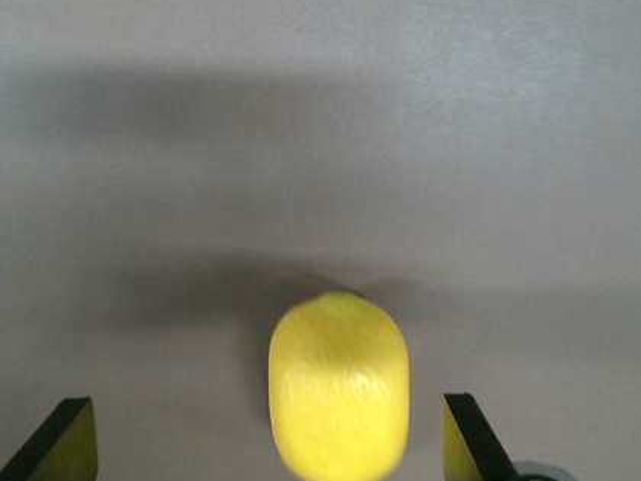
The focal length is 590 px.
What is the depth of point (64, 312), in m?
0.28
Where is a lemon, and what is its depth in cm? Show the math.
Pixel: (338, 355)
Endpoints: (269, 392), (408, 392)
Apparent size = 408 - 269 = 139 px
True size ≈ 5.5 cm
Distance from the camera = focal length × true size / apparent size = 590 × 5.5 / 139 = 23.3 cm
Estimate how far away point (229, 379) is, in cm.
28.4
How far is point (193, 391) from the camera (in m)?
0.28
